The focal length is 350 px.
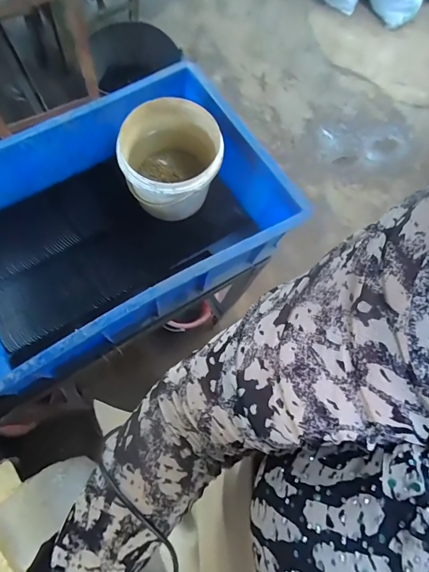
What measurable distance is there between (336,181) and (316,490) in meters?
1.600

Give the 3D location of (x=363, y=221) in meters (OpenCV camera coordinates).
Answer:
(0.638, -0.289, 1.591)

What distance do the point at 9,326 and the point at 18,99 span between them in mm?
1337

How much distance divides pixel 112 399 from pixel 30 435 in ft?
0.775

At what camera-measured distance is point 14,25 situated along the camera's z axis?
50.81 inches

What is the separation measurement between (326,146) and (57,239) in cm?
136.8

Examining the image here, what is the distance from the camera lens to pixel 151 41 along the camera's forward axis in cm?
126.8

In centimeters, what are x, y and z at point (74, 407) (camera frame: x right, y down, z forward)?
(-41.3, 35.1, 99.9)

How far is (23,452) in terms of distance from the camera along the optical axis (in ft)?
3.028

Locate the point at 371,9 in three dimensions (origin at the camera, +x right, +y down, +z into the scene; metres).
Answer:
(0.922, -1.649, 2.058)

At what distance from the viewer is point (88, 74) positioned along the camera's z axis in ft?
3.424

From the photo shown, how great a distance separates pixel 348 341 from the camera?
16.6cm

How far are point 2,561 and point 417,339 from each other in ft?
1.576

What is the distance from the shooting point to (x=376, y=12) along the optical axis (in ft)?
6.861

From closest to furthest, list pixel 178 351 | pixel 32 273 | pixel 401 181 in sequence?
pixel 32 273 → pixel 178 351 → pixel 401 181

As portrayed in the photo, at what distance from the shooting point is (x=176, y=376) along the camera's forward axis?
0.248 meters

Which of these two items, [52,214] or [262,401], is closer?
[262,401]

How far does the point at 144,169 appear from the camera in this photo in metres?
0.601

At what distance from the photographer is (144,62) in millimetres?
1351

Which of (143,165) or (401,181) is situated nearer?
(143,165)

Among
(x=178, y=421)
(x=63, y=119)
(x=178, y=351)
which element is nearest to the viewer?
(x=178, y=421)

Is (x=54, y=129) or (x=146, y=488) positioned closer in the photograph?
(x=146, y=488)

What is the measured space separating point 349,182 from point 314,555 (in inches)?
64.82
